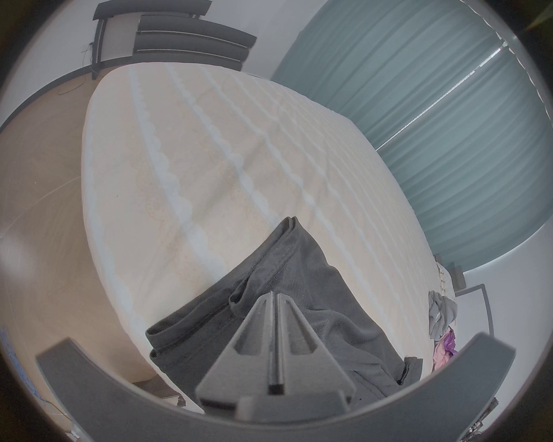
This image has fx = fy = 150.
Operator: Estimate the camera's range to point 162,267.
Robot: 3.6 in
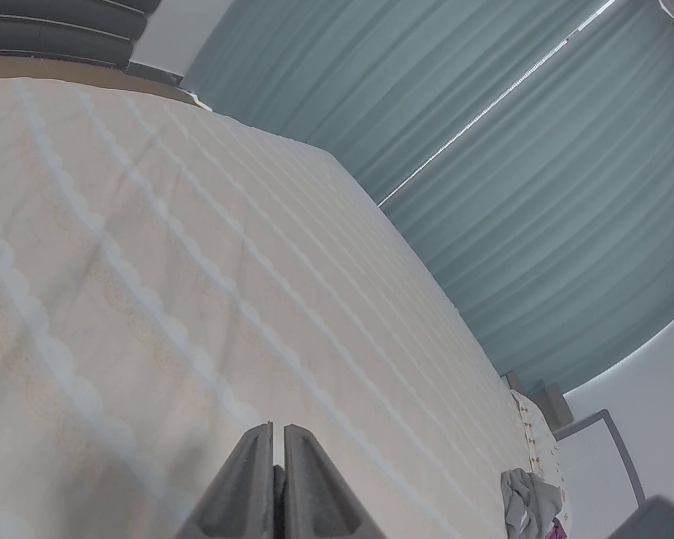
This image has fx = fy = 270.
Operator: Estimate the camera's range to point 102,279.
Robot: 5.8 in
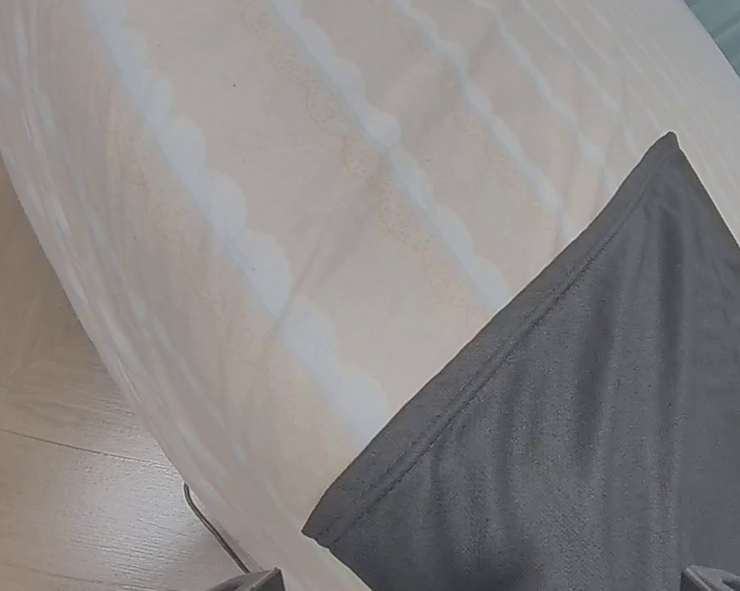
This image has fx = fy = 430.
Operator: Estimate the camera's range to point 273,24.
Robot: 7.6 in
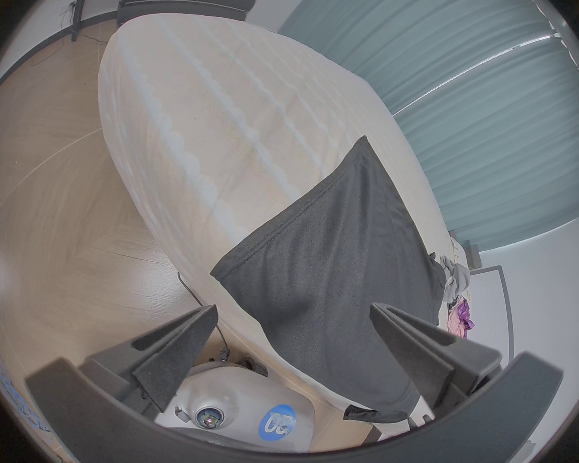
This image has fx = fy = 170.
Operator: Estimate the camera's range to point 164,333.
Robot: 2.2 in
